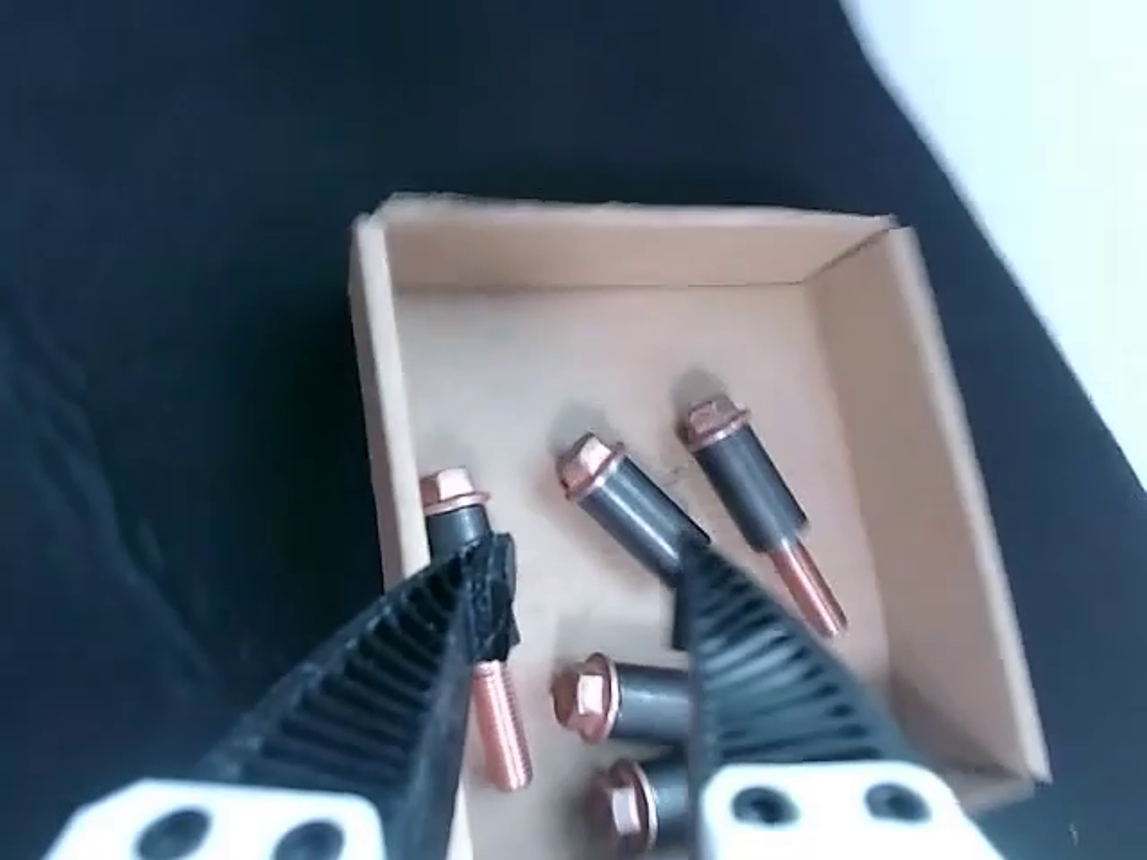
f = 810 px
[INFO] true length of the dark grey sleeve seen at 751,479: 4 centimetres
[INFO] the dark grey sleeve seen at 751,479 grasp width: 2 centimetres
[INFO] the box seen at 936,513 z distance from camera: 24 centimetres
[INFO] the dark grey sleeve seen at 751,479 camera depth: 24 centimetres
